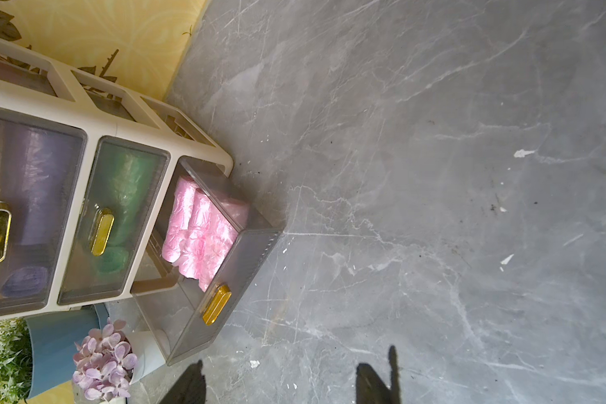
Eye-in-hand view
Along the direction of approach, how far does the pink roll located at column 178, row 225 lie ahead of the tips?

The pink roll located at column 178, row 225: 24.5 cm.

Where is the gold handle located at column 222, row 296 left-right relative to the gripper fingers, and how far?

I'd say 5.4 cm left.

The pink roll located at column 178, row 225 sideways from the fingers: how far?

Looks like 12.1 cm left.

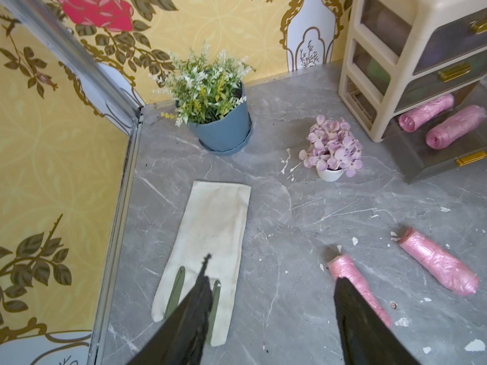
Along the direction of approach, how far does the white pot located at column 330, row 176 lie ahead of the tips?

The white pot located at column 330, row 176: 28.9 cm.

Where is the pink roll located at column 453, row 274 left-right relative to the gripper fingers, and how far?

I'd say 26.2 cm right.

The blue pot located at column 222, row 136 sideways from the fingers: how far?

Looks like 9.2 cm left.

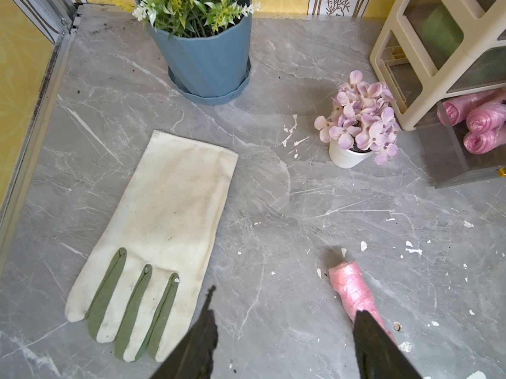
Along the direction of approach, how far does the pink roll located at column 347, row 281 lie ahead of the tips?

The pink roll located at column 347, row 281: 13.7 cm.

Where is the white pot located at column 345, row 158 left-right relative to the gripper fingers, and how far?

I'd say 8.8 cm right.

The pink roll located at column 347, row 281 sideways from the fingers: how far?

Looks like 7.5 cm right.

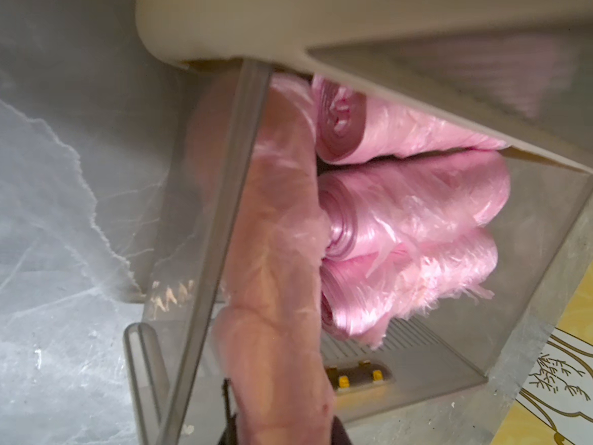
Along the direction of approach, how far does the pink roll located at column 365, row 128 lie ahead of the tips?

The pink roll located at column 365, row 128: 5.1 cm.

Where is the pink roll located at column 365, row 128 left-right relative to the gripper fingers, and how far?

I'd say 2.8 cm right.

